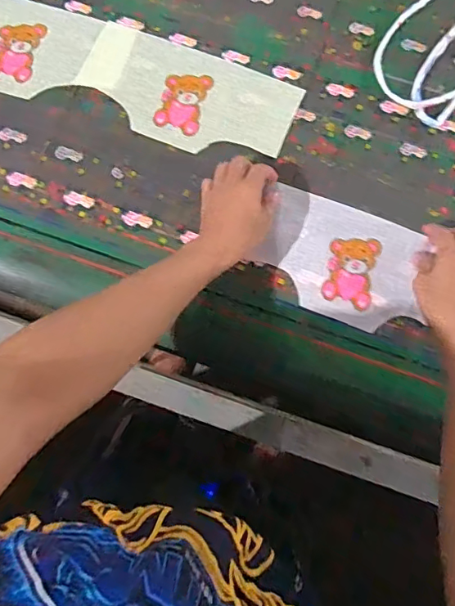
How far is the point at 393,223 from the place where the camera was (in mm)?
586

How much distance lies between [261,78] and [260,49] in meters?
0.044

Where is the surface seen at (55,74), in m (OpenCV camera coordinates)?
(-0.230, -0.304, 0.630)

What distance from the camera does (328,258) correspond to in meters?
0.594

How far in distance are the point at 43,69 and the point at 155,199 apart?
0.792 ft

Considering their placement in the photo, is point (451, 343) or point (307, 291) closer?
point (451, 343)

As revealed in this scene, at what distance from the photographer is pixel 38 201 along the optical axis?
620mm

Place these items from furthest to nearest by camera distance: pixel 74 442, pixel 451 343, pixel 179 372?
1. pixel 74 442
2. pixel 179 372
3. pixel 451 343

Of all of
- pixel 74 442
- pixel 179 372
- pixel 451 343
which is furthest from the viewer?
pixel 74 442

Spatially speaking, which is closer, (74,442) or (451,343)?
(451,343)

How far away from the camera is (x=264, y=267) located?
0.596m

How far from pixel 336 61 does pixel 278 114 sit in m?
0.114

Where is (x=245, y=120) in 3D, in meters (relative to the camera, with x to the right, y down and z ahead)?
(0.024, -0.238, 0.605)

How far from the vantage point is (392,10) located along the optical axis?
1.982 ft

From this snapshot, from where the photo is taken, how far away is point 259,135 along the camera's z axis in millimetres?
603

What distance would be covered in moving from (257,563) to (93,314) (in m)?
0.259

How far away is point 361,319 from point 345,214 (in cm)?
13.0

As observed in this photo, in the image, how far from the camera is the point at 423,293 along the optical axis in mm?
519

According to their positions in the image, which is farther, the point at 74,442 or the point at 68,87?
the point at 74,442

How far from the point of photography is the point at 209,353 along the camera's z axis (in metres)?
0.594

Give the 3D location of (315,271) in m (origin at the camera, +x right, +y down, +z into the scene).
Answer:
(0.109, -0.040, 0.595)

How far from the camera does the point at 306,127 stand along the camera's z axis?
23.80 inches

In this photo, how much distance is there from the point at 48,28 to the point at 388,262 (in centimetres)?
55.9
